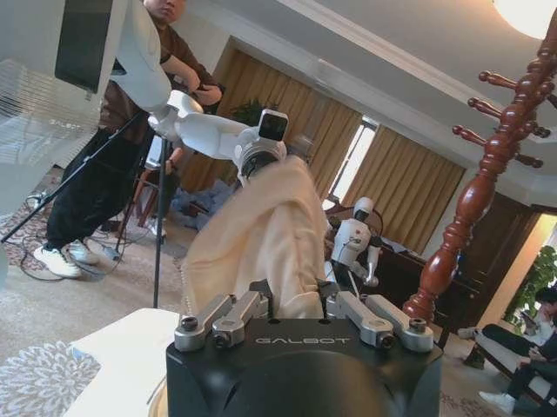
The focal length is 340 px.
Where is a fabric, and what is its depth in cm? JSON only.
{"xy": [411, 182], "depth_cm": 526.7}
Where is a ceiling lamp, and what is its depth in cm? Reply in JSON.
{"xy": [528, 16], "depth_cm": 165.1}
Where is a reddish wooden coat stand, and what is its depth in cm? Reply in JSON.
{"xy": [533, 89], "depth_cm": 92.7}
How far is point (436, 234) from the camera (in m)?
5.25
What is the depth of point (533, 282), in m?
4.98
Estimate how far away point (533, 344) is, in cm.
331.9
